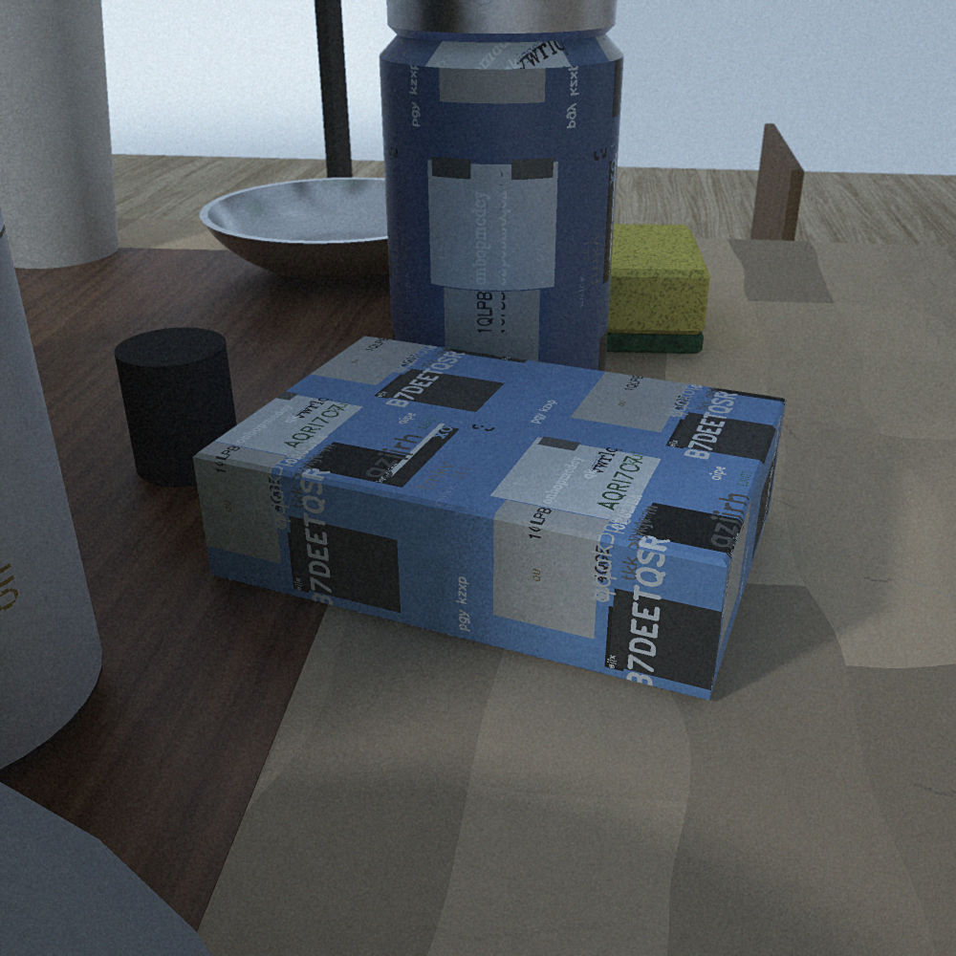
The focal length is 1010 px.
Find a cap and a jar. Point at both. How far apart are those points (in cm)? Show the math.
Cap: pixel (174, 399), depth ≈ 23.3 cm
Jar: pixel (502, 175), depth ≈ 23.3 cm
Gap in the image plane ≈ 9.1 cm
Depth gap = 23.3 - 23.3 = 0.0 cm
Straight-line distance = √(gap in the image plane² + depth gap²) = √(9.1² + 0.0²) = 9.1 cm
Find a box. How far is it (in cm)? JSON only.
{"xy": [504, 504], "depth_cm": 17.8}
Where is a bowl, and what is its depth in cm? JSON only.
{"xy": [307, 221], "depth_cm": 43.2}
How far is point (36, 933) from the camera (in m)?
0.088
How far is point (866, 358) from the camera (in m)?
0.315
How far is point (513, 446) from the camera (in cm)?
19.8
